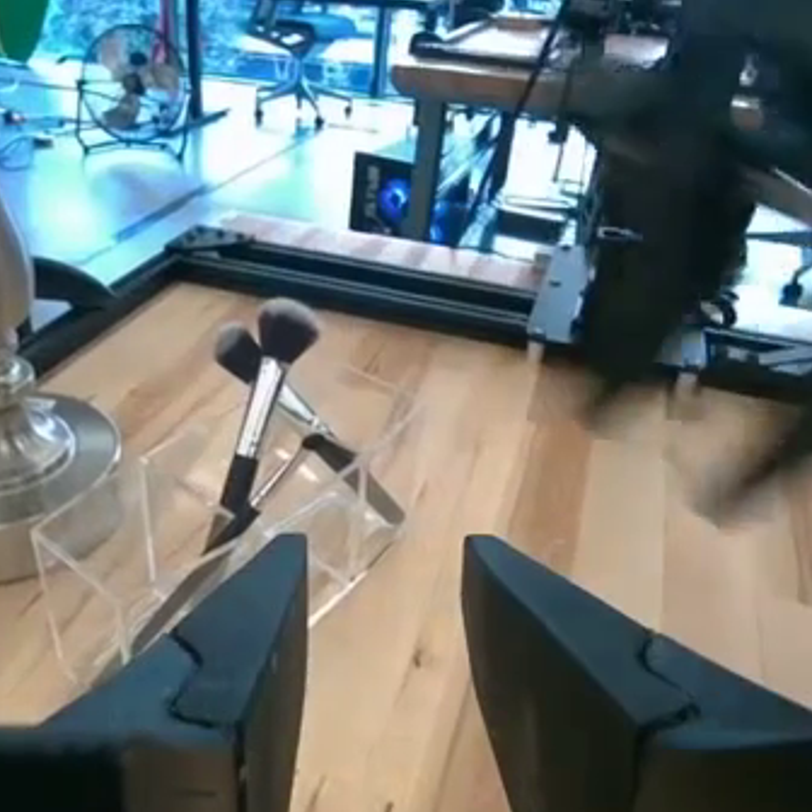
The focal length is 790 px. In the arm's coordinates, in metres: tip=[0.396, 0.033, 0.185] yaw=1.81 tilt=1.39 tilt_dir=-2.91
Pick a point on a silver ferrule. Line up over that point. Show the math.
Silver ferrule: pixel (274, 373)
Where the gripper would land: below the image
Offset right in the image ~ -0.029 m
Offset up in the image ~ 0.231 m
Image right, in the arm's axes = (cos(yaw), sin(yaw)) = (cos(1.81), sin(1.81)) = (-0.237, 0.972)
Image up, in the arm's axes = (-sin(yaw), cos(yaw)) = (-0.972, -0.237)
Move = offset right * image right + offset up * image up = -0.029 * (-0.237, 0.972) + 0.231 * (-0.972, -0.237) = (-0.218, -0.083) m
Target = tip + move = (0.396, 0.033) + (-0.218, -0.083) = (0.178, -0.050) m
Distance to move = sqrt((-0.218)**2 + (-0.083)**2) = 0.233 m
Lined up before moving (within 0.02 m)? 0.233 >= 0.02, so no
